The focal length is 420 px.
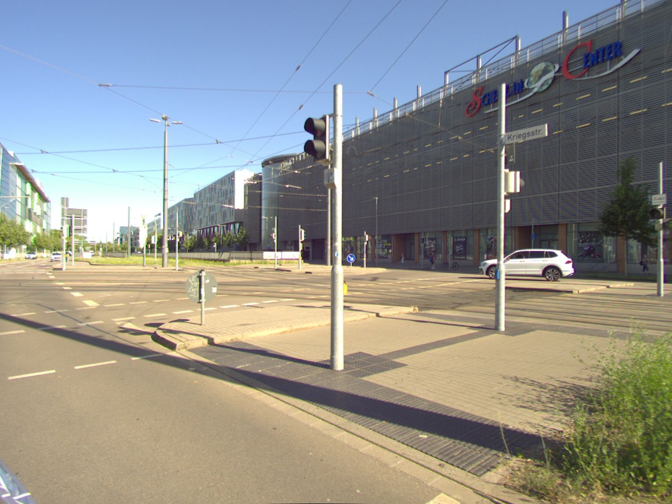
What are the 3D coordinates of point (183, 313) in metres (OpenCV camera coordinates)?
(-3.76, 1.47, 10.18)

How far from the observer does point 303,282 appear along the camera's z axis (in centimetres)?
2119

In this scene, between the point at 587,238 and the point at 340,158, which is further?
the point at 587,238

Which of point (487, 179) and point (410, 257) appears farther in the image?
point (410, 257)

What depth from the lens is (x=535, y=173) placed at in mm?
44785

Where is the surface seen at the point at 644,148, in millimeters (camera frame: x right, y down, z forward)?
(26049, -8565, 36476)

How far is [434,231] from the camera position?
57523mm

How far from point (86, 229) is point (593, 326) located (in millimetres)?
40010

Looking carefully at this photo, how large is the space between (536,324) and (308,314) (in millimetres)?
4459

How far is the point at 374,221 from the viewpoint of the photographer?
68832 mm

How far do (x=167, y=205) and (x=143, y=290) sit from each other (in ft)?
70.0

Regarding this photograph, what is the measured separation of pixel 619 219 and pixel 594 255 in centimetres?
1181

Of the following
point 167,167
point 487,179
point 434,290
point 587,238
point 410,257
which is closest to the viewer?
point 434,290

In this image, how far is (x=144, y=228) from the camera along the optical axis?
35768 millimetres

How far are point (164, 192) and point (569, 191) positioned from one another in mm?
38083

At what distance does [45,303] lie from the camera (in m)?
12.1

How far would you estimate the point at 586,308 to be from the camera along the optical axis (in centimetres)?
1116

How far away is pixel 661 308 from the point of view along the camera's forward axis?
11456 millimetres

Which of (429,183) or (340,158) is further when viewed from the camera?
(429,183)

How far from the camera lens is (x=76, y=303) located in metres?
11.7

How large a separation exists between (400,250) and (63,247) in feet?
153

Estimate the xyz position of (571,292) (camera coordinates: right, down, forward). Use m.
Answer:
(8.64, 1.45, 15.76)

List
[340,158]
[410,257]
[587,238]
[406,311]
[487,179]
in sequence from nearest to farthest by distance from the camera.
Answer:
[340,158]
[406,311]
[587,238]
[487,179]
[410,257]
